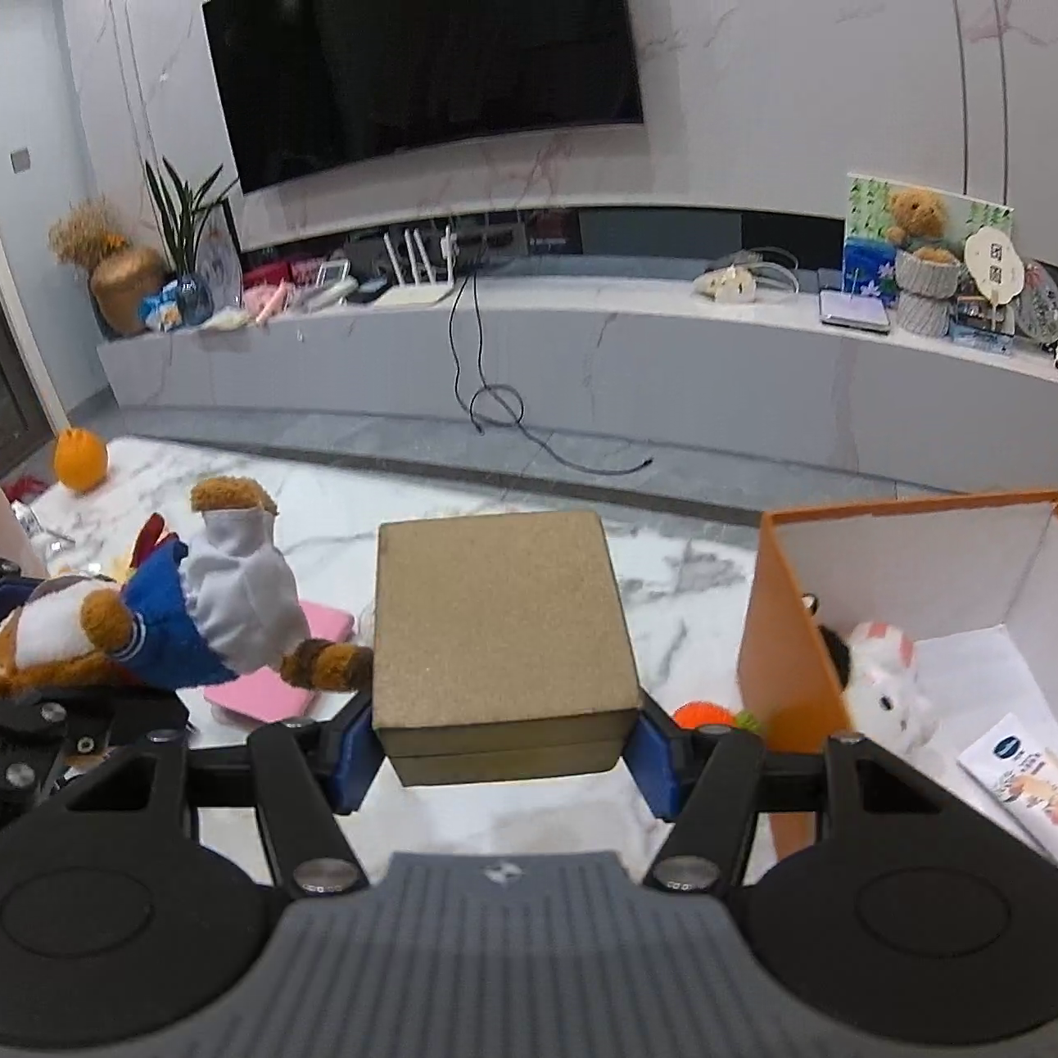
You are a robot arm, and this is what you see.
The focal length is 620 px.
Operator: To centre the pink book in the frame, would a left or right pan of the camera help?
Robot: left
Operator: A vertical line starts at the photo's centre and slides sideways. To cross the pink book before reaching a side edge, which way should it slide, left or right?
Robot: left
